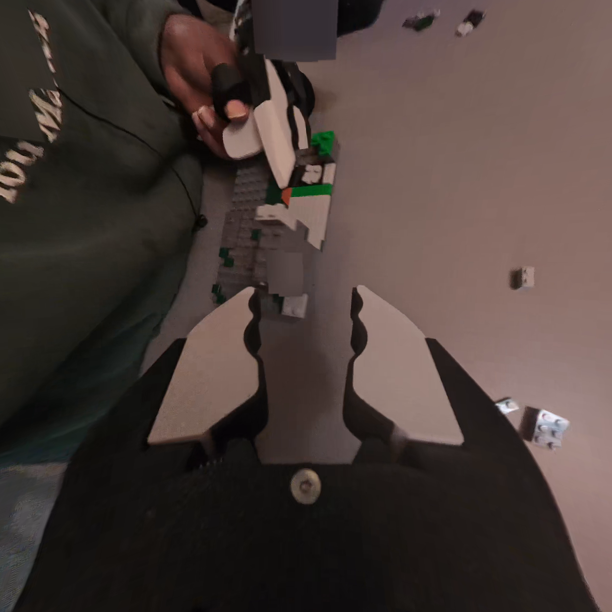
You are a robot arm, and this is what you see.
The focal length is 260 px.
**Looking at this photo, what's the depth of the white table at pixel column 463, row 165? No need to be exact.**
Roughly 10 in.

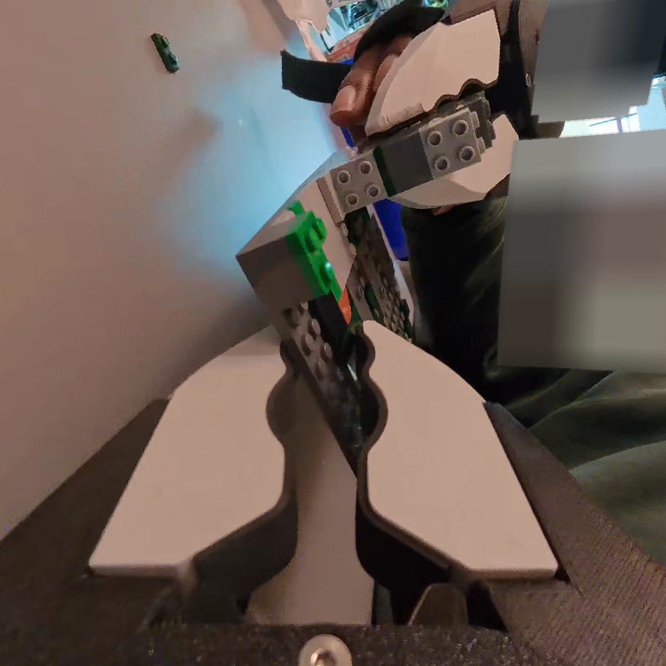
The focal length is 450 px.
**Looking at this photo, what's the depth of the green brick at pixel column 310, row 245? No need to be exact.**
Roughly 4 in.

